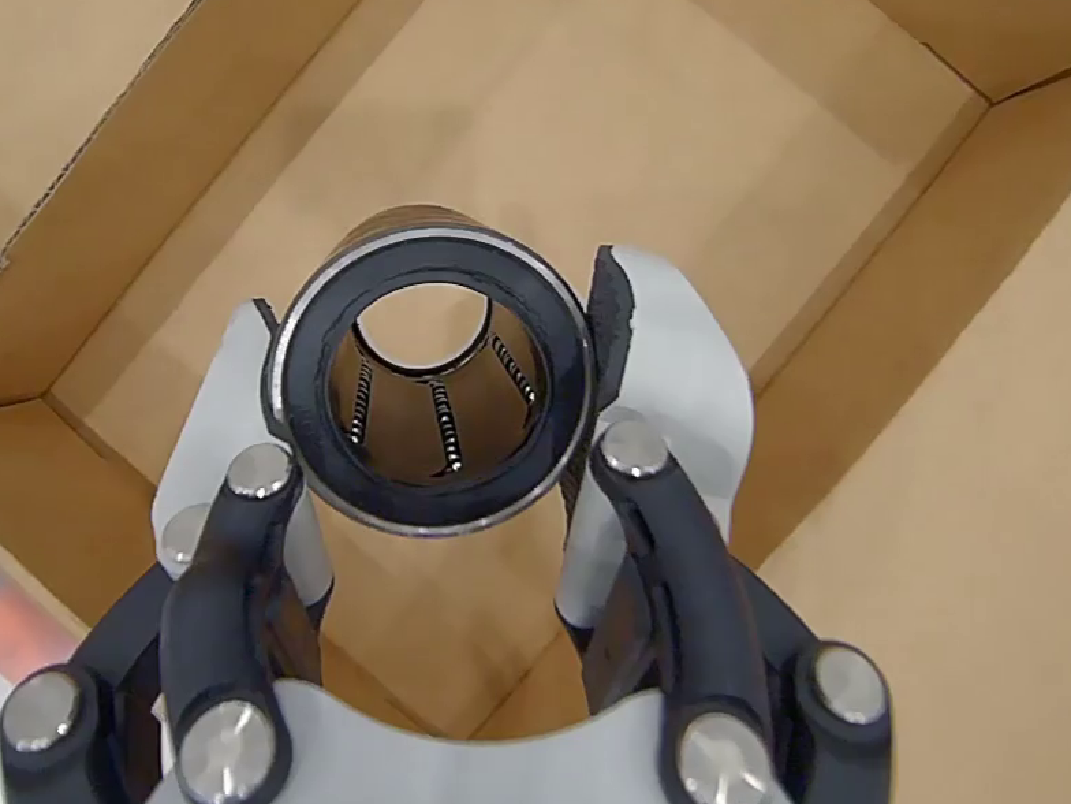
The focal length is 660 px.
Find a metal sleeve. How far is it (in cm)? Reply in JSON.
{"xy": [433, 432], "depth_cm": 12.1}
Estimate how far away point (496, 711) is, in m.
0.234
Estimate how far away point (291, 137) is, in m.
0.239
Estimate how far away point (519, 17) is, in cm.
23.7
